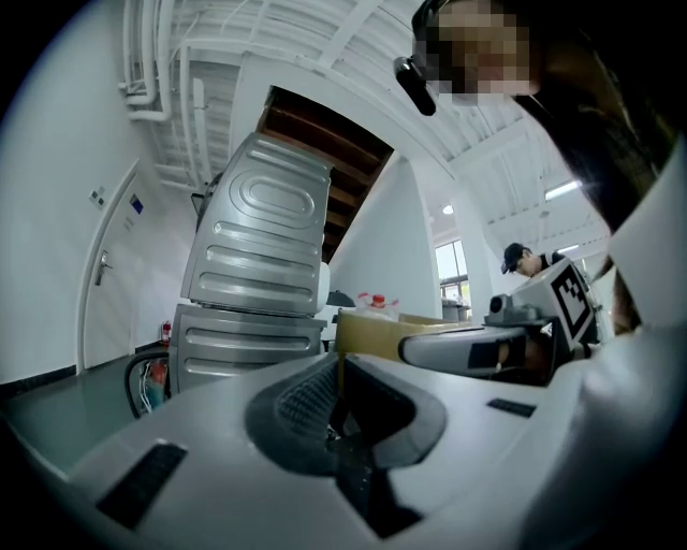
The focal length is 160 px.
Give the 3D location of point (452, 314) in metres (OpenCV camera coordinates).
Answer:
(1.014, 0.365, 1.332)

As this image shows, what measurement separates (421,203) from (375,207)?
0.613 metres

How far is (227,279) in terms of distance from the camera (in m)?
0.448

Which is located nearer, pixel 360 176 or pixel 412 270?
pixel 412 270

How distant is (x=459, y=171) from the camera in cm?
144.4

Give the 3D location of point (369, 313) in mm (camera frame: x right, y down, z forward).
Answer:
(120, 177, 739)

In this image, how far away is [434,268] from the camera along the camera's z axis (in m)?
1.064

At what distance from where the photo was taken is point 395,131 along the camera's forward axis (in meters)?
1.075

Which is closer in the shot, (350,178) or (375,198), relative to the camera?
(350,178)

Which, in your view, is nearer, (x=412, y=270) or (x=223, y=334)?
(x=223, y=334)

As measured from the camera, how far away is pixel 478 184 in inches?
66.92

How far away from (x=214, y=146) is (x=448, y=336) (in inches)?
96.53

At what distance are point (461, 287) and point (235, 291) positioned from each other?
20.640ft

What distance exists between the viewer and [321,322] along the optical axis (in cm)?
59.1

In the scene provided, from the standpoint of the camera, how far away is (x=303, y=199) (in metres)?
0.657

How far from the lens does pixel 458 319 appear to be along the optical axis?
1430 millimetres

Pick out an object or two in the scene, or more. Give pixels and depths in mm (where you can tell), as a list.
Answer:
- cap (514, 256)
- red-capped bottle (377, 302): 796 mm

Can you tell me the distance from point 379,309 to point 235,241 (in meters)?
0.671
